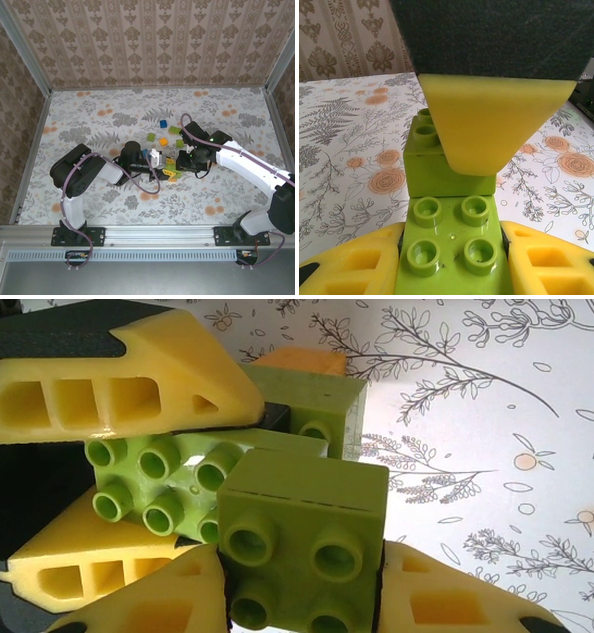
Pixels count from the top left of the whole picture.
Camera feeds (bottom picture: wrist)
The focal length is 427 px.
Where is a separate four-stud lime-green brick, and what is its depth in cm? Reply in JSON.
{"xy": [304, 507], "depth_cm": 7.7}
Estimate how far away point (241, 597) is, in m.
0.083
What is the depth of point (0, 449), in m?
0.126
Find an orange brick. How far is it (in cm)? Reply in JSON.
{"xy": [294, 360], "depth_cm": 18.5}
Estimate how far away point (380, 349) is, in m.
0.187
